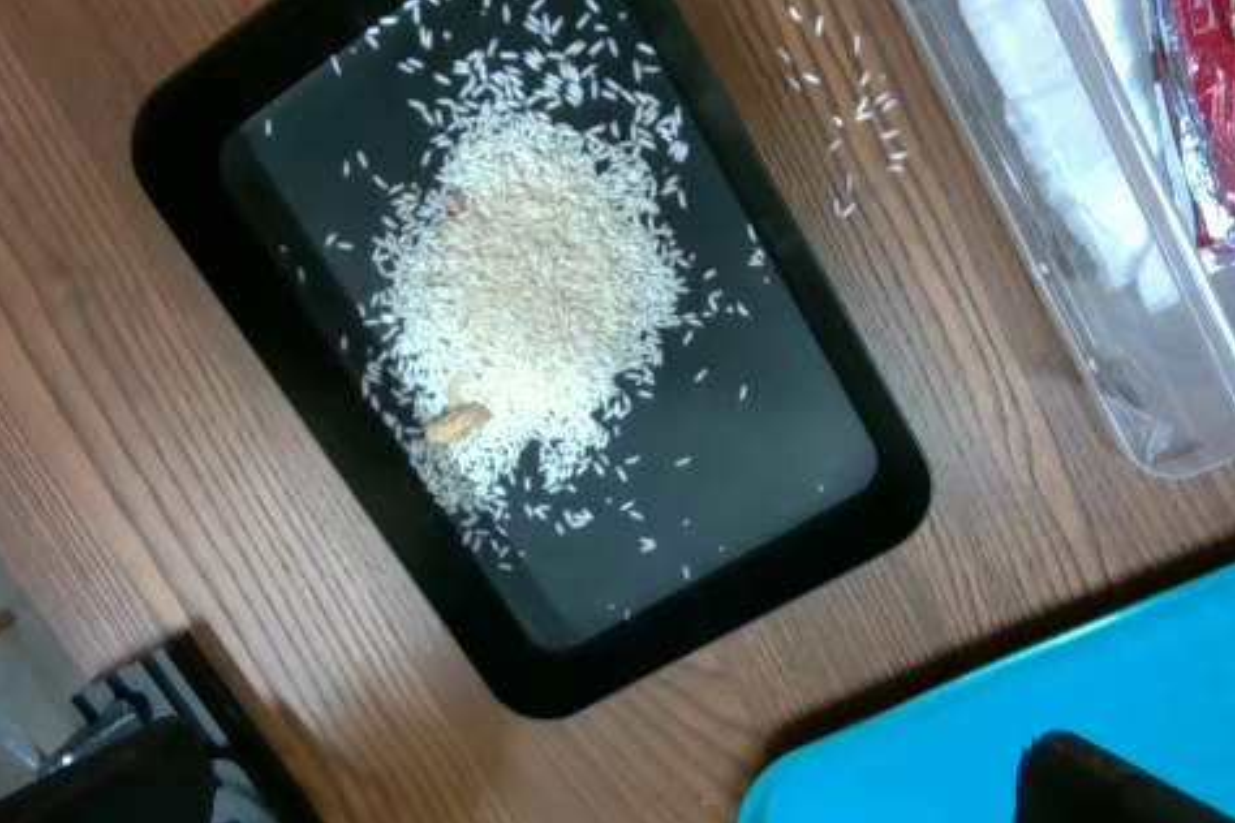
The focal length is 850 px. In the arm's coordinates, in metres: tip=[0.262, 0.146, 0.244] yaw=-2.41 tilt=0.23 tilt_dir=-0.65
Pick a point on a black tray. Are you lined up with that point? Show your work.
Black tray: at (795, 477)
Spot straight below the gripper: (644, 407)
Offset right in the picture ≈ 0.062 m
Offset up in the picture ≈ -0.027 m
Picture right, in the arm's axes = (cos(yaw), sin(yaw)) = (cos(-2.41), sin(-2.41)) = (-0.744, -0.668)
Picture up, in the arm's axes = (-sin(yaw), cos(yaw)) = (0.668, -0.744)
Move = offset right × picture right + offset up × picture up = 0.062 × (-0.744, -0.668) + (-0.027) × (0.668, -0.744) = (-0.064, -0.021) m
Goal = tip + move = (0.262, 0.146) + (-0.064, -0.021) = (0.198, 0.125) m
Distance to move = √((-0.064)² + (-0.021)²) = 0.067 m
Lined up (within 0.02 m)? 0.067 ≥ 0.02, so no
